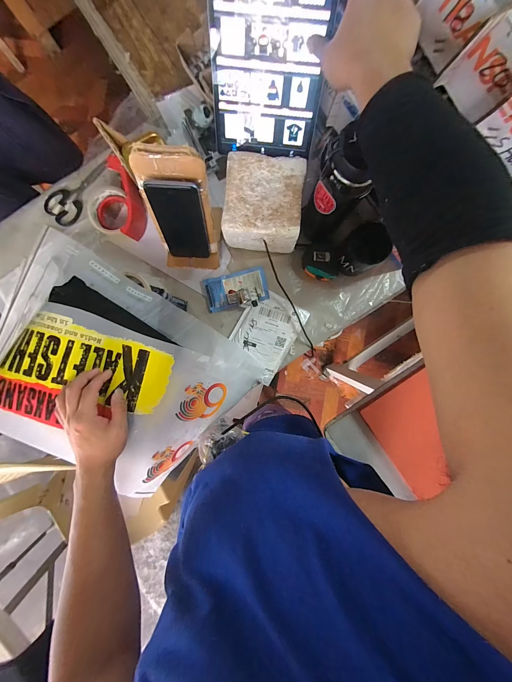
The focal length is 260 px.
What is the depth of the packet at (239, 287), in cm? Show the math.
Opposite edges: (205, 298), (267, 283)
Physical size across the view ≈ 14.2 cm
Size in pixels = √((267 - 205)² + (298 - 283)²) = 64 px
Depth = focal length · physical size / size in pixels = 260 · 14.2 / 64 = 57.7 cm
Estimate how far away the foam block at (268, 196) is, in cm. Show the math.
Opposite edges: (267, 156), (257, 251)
Physical size across the view ≈ 18.7 cm
Size in pixels = √((267 - 257)² + (251 - 156)²) = 96 px
Depth = focal length · physical size / size in pixels = 260 · 18.7 / 96 = 50.6 cm
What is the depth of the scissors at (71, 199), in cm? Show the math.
Opposite edges: (43, 206), (105, 167)
Physical size across the view ≈ 16.0 cm
Size in pixels = √((105 - 43)² + (206 - 167)²) = 73 px
Depth = focal length · physical size / size in pixels = 260 · 16.0 / 73 = 57.0 cm
